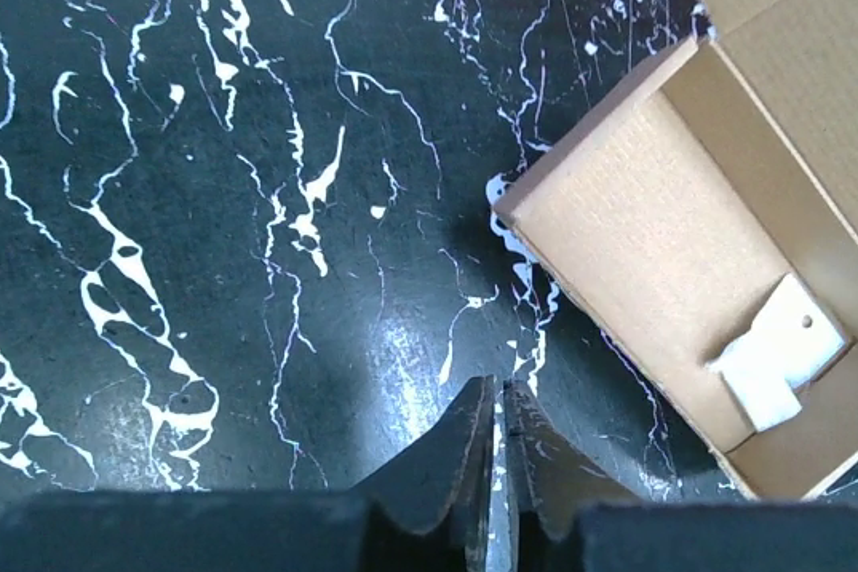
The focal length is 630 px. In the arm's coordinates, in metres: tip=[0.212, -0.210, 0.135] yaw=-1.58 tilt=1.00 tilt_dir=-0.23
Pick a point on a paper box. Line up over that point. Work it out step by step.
Paper box: at (775, 131)
Where the gripper would land: (404, 381)
Gap right in the image ≈ 0.133 m
Gap up in the image ≈ 0.101 m
Image right, in the arm's axes = (cos(yaw), sin(yaw)) = (cos(-1.58), sin(-1.58)) = (-0.009, -1.000)
Image up, in the arm's axes = (-sin(yaw), cos(yaw)) = (1.000, -0.009)
Move = gap right * image right + gap up * image up = 0.133 * (-0.009, -1.000) + 0.101 * (1.000, -0.009) = (0.100, -0.134) m
Goal = tip + move = (0.212, -0.210) + (0.100, -0.134) = (0.312, -0.344) m
Distance to move = sqrt(0.100^2 + (-0.134)^2) = 0.167 m
Lined up to begin with (within 0.02 m)? 0.167 >= 0.02, so no
